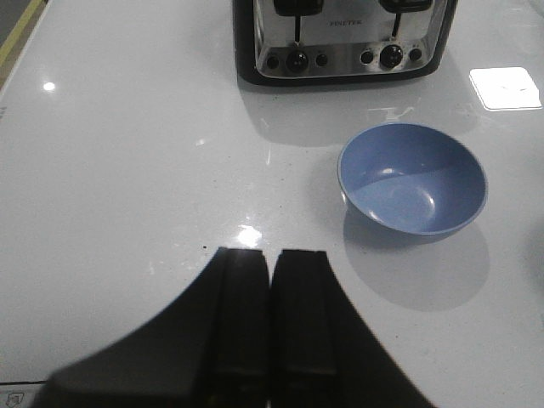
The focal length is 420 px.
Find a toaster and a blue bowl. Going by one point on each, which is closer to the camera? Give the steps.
Toaster: pixel (340, 38), depth ≈ 49.6 cm
Blue bowl: pixel (412, 179), depth ≈ 44.5 cm
Comparison: 44.5 < 49.6
Closer: blue bowl
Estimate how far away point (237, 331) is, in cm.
8.1
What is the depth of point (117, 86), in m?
0.563
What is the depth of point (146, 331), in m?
0.076
